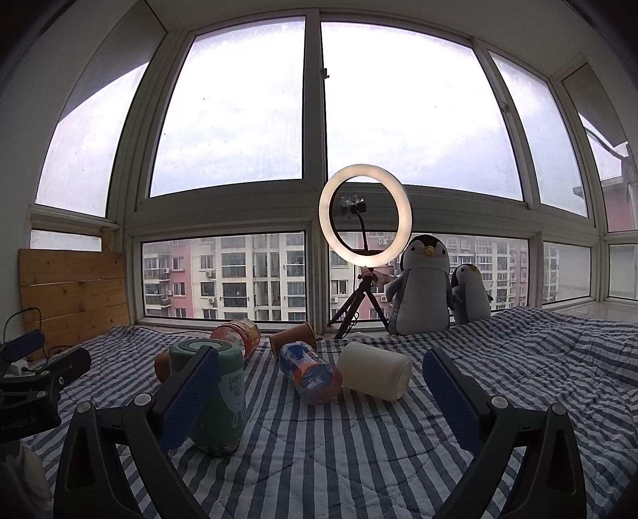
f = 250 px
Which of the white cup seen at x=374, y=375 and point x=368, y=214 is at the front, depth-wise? white cup seen at x=374, y=375
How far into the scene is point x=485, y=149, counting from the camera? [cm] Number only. 74.0
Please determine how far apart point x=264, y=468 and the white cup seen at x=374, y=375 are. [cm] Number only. 19.2
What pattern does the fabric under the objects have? Dark and light stripes
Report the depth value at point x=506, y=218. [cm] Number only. 69.3
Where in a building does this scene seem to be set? Indoors, beside large windows
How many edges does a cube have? A cube has twelve edges.
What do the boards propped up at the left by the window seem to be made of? They seem to be made of wood.
